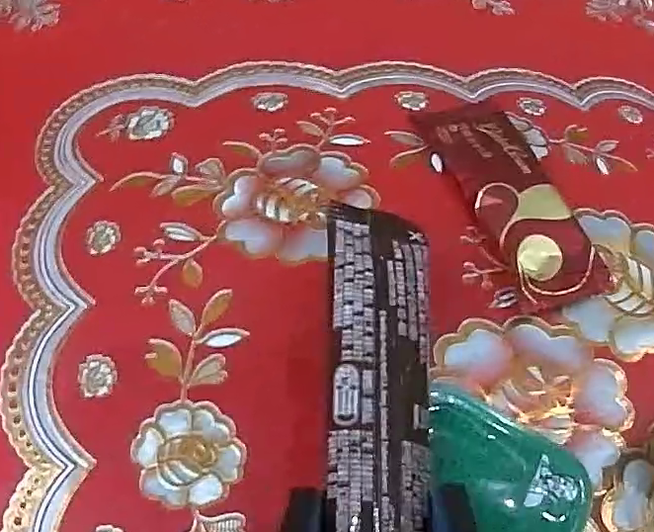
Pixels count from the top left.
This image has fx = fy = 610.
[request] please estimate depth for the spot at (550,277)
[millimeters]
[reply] 171mm, roughly.
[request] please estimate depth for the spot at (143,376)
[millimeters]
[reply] 151mm, roughly.
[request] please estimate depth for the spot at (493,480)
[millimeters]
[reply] 126mm, roughly.
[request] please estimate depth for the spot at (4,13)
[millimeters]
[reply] 237mm, roughly.
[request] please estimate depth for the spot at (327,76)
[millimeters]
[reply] 220mm, roughly.
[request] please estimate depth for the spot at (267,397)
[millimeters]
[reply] 151mm, roughly.
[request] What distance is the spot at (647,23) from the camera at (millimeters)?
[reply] 285mm.
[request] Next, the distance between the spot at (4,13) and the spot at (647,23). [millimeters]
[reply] Approximately 328mm.
